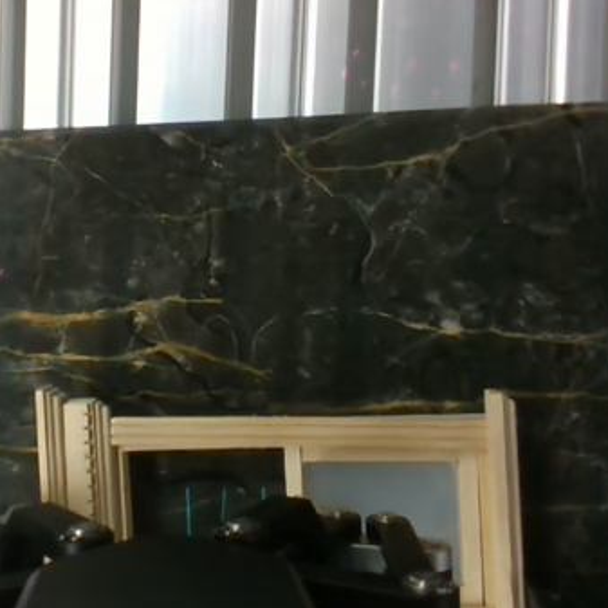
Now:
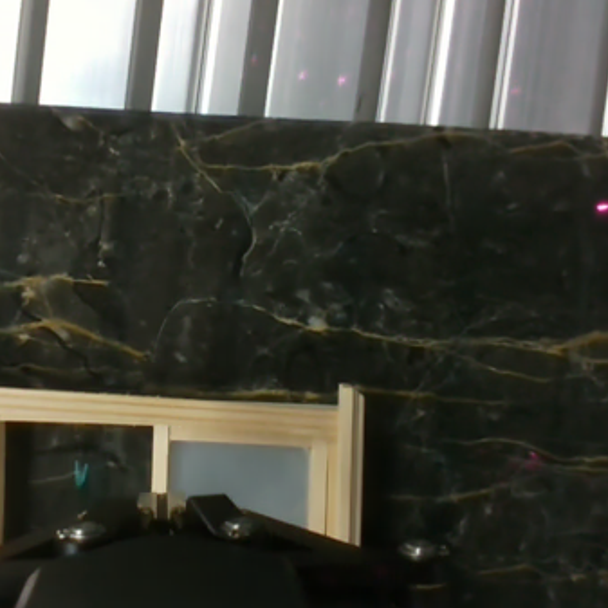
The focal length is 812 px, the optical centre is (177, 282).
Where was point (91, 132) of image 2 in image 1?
[191, 147]
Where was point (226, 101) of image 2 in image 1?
[330, 105]
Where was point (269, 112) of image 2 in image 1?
[378, 108]
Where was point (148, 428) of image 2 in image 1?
[279, 450]
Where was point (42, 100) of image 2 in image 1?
[139, 120]
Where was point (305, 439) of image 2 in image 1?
[450, 452]
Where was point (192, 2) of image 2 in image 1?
[286, 3]
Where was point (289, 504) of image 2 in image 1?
[440, 523]
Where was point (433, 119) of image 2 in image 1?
[559, 98]
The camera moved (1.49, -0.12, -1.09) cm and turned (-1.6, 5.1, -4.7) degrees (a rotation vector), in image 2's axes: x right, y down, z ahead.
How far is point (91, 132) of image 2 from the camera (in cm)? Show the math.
Same point in image 1: (191, 147)
Lens distortion: small
Without the rotation = (191, 147) rotated by (1.6, -5.1, 4.7) degrees = (131, 122)
Disparity in x = 131 - 91 = 40 px
Pixels from centre = 131 - 177 = -46 px
Depth = (focal length * move right - pixels from centre * move ahead) / disparity = (812 * 1.49 - (-46) * (-1.09)) / 40 = (1209.88 - 50.14) / 40 = 1159.74 / 40 = 29.0 cm
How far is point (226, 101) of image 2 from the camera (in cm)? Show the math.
Same point in image 1: (330, 105)
Lens distortion: small
Without the rotation = (330, 105) rotated by (1.6, -5.1, 4.7) degrees = (272, 94)
Disparity in x = 272 - 226 = 46 px
Pixels from centre = 272 - 177 = 95 px
Depth = (focal length * move right - pixels from centre * move ahead) / disparity = (812 * 1.49 - 95 * (-1.09)) / 46 = (1209.88 - (-103.55)) / 46 = 1313.43 / 46 = 28.6 cm
